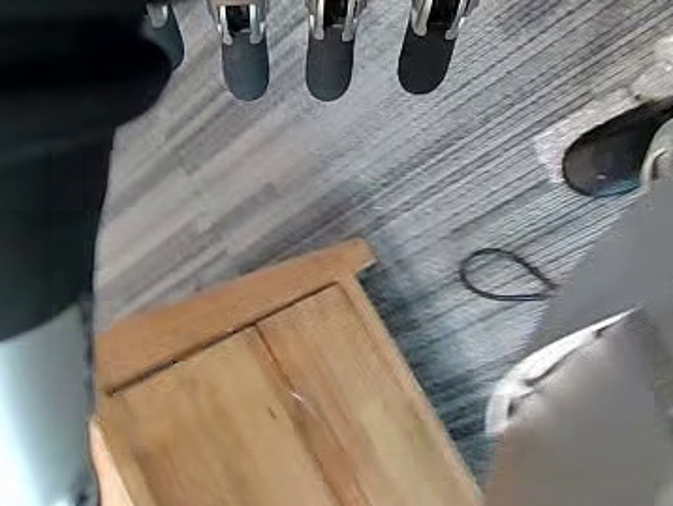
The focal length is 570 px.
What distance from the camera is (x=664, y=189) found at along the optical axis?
258 mm

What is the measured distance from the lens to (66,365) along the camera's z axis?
77 mm

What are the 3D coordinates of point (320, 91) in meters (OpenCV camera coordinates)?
(-0.005, -0.053, 0.181)

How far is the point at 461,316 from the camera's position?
695 mm

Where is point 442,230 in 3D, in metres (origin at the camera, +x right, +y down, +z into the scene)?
(0.122, -0.027, 0.674)

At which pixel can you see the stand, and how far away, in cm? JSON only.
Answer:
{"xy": [258, 463], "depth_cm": 40.6}

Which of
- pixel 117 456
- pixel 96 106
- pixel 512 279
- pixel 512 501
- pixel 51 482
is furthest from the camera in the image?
pixel 512 279

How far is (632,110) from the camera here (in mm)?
576

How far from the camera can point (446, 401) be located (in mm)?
731

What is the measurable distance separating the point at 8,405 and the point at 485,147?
0.615m

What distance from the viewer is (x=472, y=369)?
0.708m

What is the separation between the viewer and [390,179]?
2.234ft

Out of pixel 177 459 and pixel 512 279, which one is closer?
pixel 177 459

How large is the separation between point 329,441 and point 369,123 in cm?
36.5

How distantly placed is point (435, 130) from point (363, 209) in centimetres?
12.8

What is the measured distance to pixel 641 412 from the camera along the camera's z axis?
153 mm

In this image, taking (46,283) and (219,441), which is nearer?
(46,283)

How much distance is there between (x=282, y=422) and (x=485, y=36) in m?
0.438
